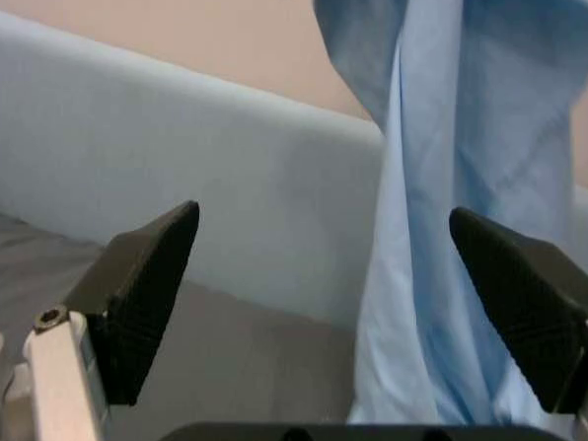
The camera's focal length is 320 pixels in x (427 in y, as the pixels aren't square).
What's the camera depth reading for the spot at 342,281? Tell me briefly.
Around 79.0 cm.

Less than 100 cm between the lens and the spot at 134,183?
yes

From this vantage point, how far off is the spot at 251,3? Tell me briefly.
I'd say 80.8 cm.

What's farther from the viewpoint: the spot at 3,23 or the spot at 534,272? Tell me briefly.
The spot at 3,23, it's more distant.

The spot at 81,147 is how far from the camera? Tell me briefly.
80.2 cm, roughly.

What's the depth to the spot at 223,26? Tell me briefly.
I'd estimate 83.0 cm.

How far would I have to move to get from the spot at 81,147 to the spot at 534,272 in a straight line? Tell me briefly.
About 94.0 cm, straight-line.

